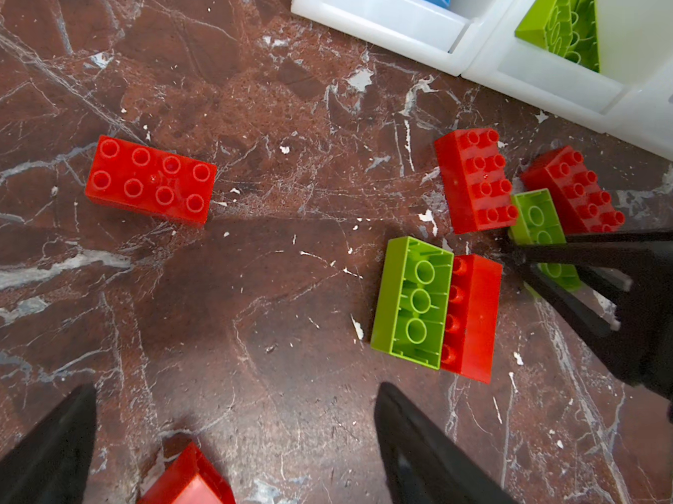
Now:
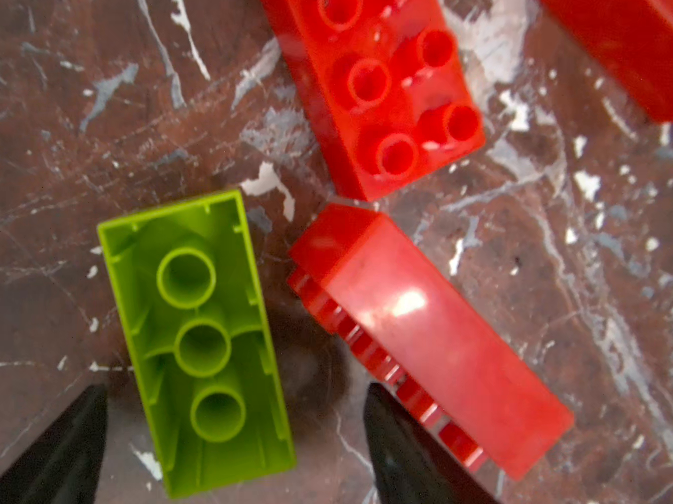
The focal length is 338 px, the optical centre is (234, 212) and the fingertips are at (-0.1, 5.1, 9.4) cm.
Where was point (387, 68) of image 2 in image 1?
[482, 192]
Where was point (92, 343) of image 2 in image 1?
[347, 259]
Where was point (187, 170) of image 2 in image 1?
[400, 201]
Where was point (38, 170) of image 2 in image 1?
[345, 179]
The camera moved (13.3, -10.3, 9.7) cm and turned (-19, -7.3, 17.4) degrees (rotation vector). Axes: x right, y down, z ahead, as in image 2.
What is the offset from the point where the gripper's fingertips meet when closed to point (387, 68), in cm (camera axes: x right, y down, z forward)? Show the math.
Same point in image 1: (482, 192)
Lens distortion: small
Without the rotation = (482, 192) rotated by (19, 7.3, -17.4) degrees = (553, -40)
Parallax in x = 553 - 387 = 166 px
Pixels from centre = 553 - 234 = 319 px
Depth = (focal length · move right - pixels from centre · move ahead) / parallax = (338 · 13.3 - 319 · 9.7) / 166 = (4495.4 - 3094.3) / 166 = 1401.1 / 166 = 8.4 cm
Right of the camera ≈ 3.9 cm
Down from the camera ≈ -3.4 cm
From the fingertips = (right, down, depth) - fingertips = (3.9, -3.4, 8.4) - (-0.1, 5.1, 9.4) = (4.0, -8.5, -1.0) cm
Between the fingers? no
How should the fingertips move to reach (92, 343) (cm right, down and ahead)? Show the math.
Same point in image 1: (347, 259)
Lens distortion: small
Without the rotation = (347, 259) rotated by (19, 7.3, -17.4) degrees = (393, 100)
Parallax in x = 393 - 92 = 301 px
Pixels from centre = 393 - 234 = 159 px
Depth = (focal length · move right - pixels from centre · move ahead) / parallax = (338 · 13.3 - 159 · 9.7) / 301 = (4495.4 - 1542.3) / 301 = 2953.1 / 301 = 9.8 cm
Right of the camera ≈ -4.1 cm
Down from the camera ≈ 3.6 cm
From the fingertips = (right, down, depth) - fingertips = (-4.1, 3.6, 9.8) - (-0.1, 5.1, 9.4) = (-4.0, -1.5, 0.4) cm
Between the fingers? maybe
